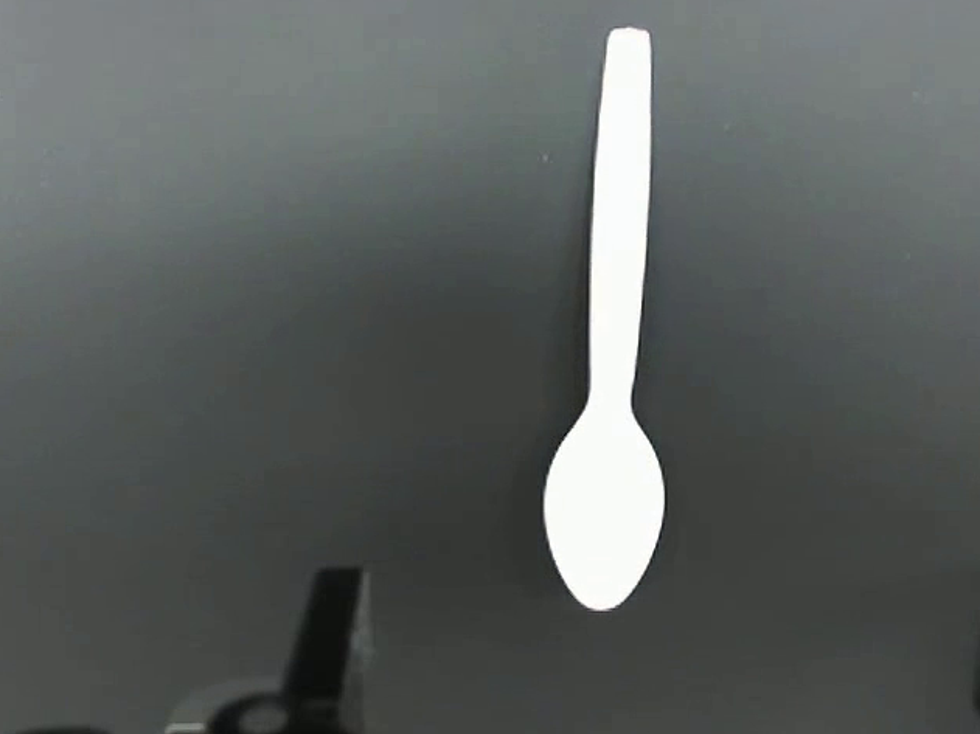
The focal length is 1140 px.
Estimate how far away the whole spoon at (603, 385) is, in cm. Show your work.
Physical size ≈ 14.4 cm
Edges: (603, 64), (603, 610)
Apparent size = 610 − 64 = 546 px
Depth = focal length × physical size ÷ apparent size = 1140 × 14.4 ÷ 546 = 30.1 cm
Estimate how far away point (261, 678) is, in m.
0.33
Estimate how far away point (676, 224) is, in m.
0.29
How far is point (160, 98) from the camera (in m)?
0.28
